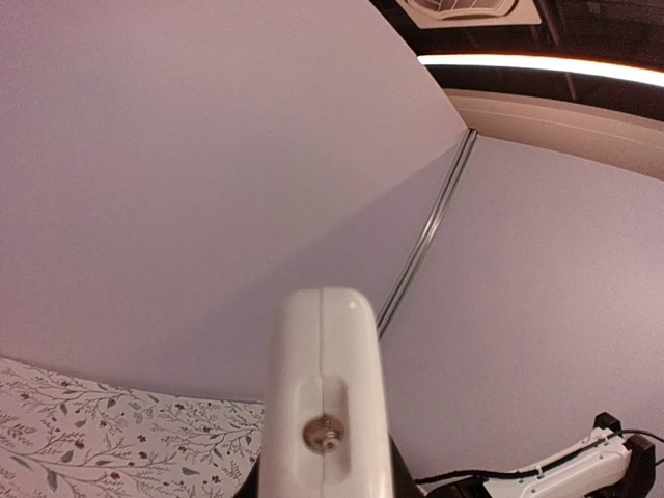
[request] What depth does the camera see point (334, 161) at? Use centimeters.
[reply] 73.7 centimeters.
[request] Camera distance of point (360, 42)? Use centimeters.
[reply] 67.2 centimeters.
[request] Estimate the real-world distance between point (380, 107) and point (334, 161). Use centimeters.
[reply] 17.4 centimeters.
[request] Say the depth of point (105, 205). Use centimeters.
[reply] 48.9 centimeters.
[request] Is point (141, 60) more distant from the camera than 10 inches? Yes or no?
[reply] Yes.
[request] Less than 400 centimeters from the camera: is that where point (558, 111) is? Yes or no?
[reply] Yes.
